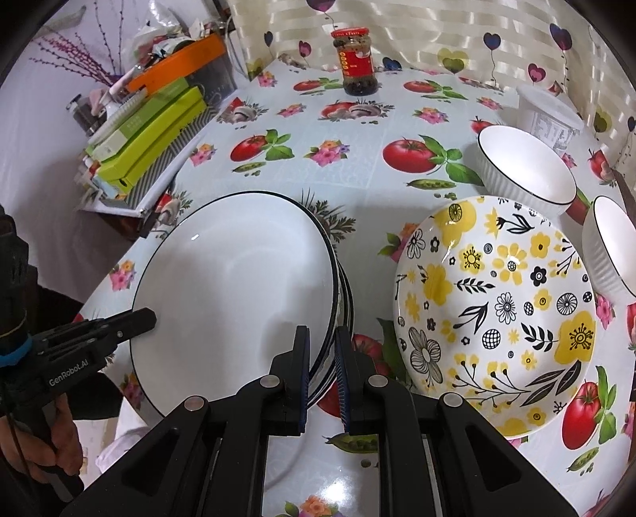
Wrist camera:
**Question:** Could you work out the distance between the point at (490, 180) and the red-lidded jar seen at (357, 64)? Measure in mm. Tell me briefly.
**Answer:** The point at (490, 180) and the red-lidded jar seen at (357, 64) are 311 millimetres apart.

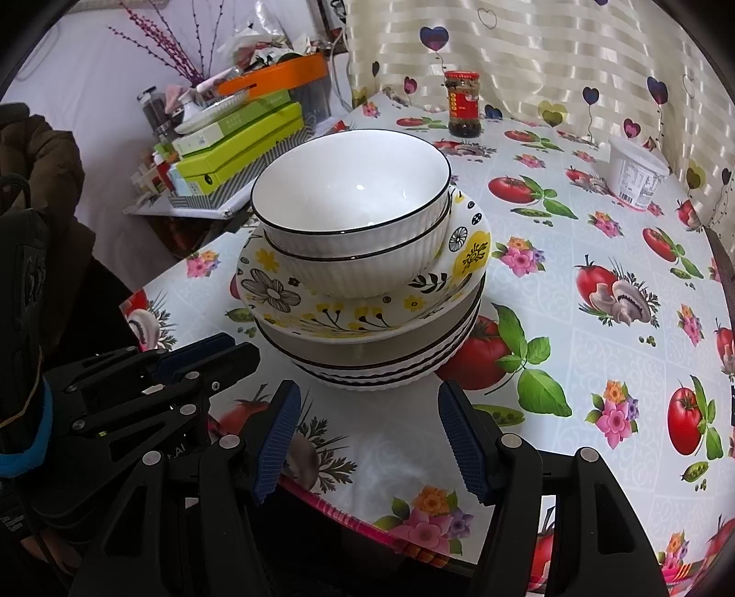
**Question:** Could you work out the distance between the point at (198, 202) and the yellow flowered plate seen at (276, 290)? Measure in mm. Tell me briefly.
**Answer:** The point at (198, 202) and the yellow flowered plate seen at (276, 290) are 432 millimetres apart.

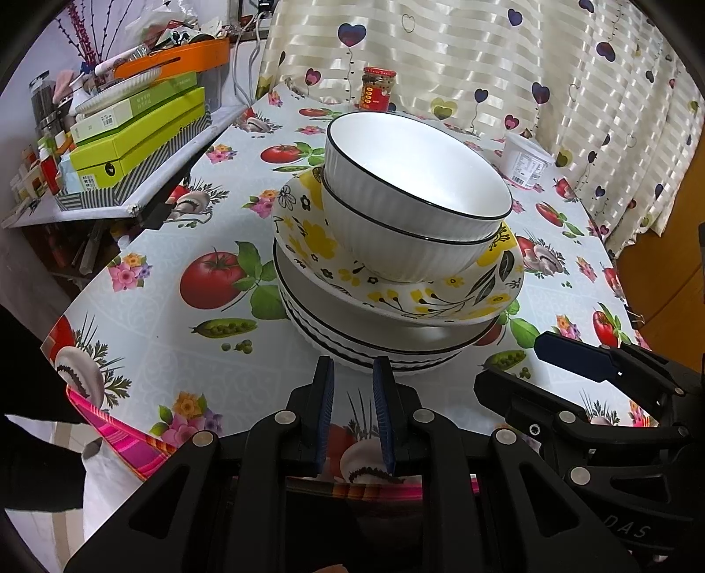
**Question:** Could you work out the distance between the white plastic tub seen at (526, 161) and the point at (216, 287)? Measure in mm. Tell me briefly.
**Answer:** The white plastic tub seen at (526, 161) and the point at (216, 287) are 548 millimetres apart.

